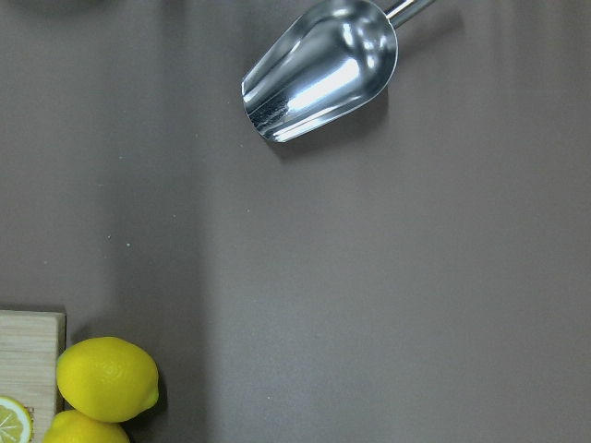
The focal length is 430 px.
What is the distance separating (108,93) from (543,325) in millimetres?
477

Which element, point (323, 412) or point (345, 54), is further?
point (323, 412)

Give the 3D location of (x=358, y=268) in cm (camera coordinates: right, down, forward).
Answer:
(6.0, 4.7, 41.3)

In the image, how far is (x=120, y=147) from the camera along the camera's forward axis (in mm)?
407

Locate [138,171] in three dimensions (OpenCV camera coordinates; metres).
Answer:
(-0.151, -0.047, 0.408)

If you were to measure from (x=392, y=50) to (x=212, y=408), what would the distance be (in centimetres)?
37.0

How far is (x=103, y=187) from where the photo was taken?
407 mm

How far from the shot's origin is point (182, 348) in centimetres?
40.9

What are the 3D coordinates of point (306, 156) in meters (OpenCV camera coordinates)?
(0.009, -0.061, 0.412)

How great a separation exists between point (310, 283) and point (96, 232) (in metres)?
0.210

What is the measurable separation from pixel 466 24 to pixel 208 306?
1.218ft

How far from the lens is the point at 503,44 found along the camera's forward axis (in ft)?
1.364

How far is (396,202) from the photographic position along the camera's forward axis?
0.414 m

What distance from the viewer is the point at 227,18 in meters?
0.410

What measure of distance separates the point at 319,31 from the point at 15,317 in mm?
380

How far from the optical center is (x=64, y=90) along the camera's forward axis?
1.332ft

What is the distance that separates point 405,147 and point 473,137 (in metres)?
0.067

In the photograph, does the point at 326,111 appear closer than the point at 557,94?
Yes

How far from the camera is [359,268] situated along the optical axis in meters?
0.413

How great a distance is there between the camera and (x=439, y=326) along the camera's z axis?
41.5cm
